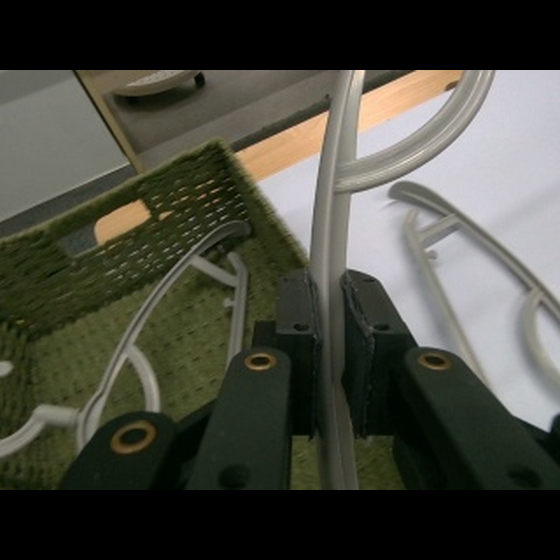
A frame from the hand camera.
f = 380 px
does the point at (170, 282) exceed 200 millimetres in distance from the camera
Yes.
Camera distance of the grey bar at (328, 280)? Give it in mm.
~108 millimetres.
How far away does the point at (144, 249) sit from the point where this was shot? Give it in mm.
~368 millimetres.
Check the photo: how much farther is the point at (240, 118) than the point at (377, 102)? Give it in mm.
~1079 millimetres.
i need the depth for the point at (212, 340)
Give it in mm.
~344 millimetres.
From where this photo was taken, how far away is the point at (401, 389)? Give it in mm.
~74 millimetres.
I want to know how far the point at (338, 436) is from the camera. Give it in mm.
~93 millimetres.
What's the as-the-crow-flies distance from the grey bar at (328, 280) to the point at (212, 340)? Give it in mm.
~253 millimetres.
